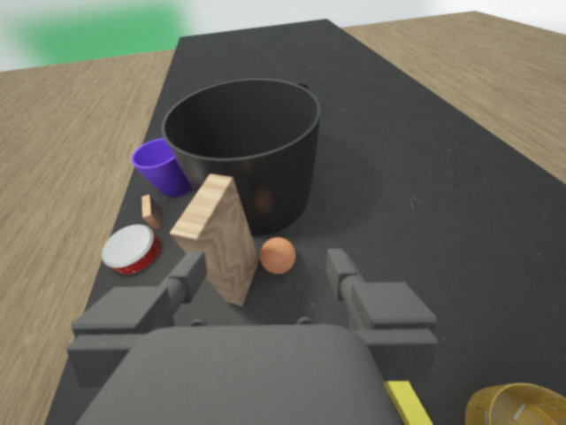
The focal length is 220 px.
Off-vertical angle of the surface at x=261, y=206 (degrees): 3
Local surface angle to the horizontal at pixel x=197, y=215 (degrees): 0
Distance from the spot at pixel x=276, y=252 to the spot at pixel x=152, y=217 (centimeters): 25.6
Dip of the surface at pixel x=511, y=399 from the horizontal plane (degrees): 0
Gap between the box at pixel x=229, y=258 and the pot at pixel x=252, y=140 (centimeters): 3.3
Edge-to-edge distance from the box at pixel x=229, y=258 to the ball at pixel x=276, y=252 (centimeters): 0.7
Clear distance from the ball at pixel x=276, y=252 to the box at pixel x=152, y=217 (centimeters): 22.3
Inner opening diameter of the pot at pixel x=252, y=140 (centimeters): 23.1
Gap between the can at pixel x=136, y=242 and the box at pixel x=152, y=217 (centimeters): 1.0
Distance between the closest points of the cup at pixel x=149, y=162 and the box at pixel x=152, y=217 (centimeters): 2.2
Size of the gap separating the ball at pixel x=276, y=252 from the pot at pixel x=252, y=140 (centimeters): 3.1
